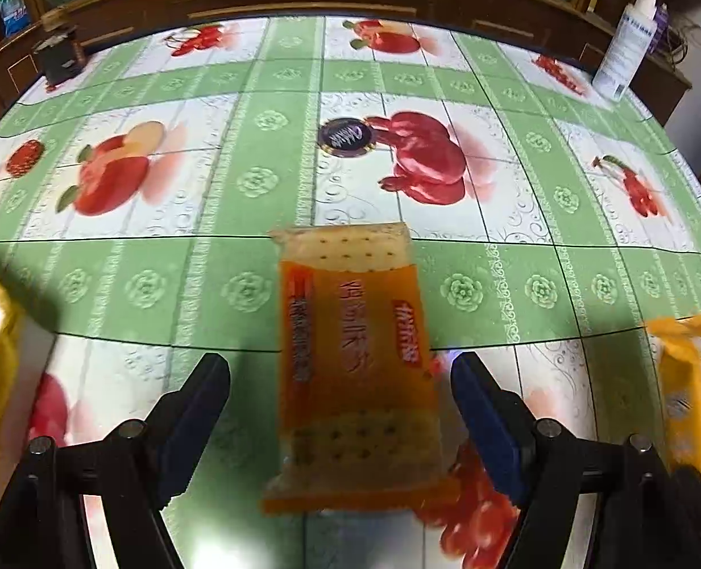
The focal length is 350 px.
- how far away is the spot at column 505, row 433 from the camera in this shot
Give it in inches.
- 2.9in
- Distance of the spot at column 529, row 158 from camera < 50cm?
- yep
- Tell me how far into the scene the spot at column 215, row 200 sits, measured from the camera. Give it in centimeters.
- 17.6cm
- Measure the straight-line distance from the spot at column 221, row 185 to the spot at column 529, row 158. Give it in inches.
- 8.2in
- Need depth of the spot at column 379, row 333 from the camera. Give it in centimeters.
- 12.7cm
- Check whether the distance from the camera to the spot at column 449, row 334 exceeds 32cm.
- nope
